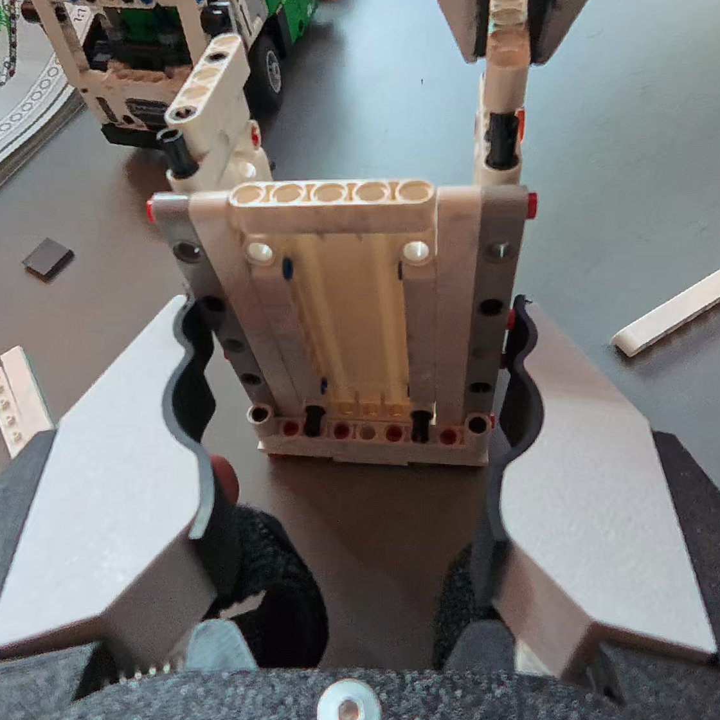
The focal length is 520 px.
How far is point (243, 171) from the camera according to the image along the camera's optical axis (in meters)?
0.128

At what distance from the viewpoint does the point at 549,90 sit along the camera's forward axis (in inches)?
9.25

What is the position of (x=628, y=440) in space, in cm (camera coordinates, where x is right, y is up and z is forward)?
(4.5, -1.4, 8.8)

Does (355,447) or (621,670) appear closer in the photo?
(621,670)

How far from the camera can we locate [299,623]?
14.2cm

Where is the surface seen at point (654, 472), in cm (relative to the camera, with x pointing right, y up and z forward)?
(4.6, -1.8, 8.2)

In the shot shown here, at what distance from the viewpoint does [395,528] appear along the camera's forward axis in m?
0.158

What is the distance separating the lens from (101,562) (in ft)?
0.222

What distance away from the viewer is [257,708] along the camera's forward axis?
0.050 metres

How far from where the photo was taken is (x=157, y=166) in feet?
0.807

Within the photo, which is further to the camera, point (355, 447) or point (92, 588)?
point (355, 447)

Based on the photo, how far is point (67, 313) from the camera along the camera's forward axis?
212 mm

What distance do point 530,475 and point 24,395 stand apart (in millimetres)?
189

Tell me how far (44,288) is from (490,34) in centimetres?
20.4

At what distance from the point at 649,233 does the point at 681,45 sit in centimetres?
11.3

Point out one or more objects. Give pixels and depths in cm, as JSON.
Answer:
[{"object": "long white tile", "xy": [702, 296], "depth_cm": 17.3}, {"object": "white holed beam", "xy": [506, 18], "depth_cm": 9.7}]

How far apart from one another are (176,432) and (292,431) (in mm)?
72
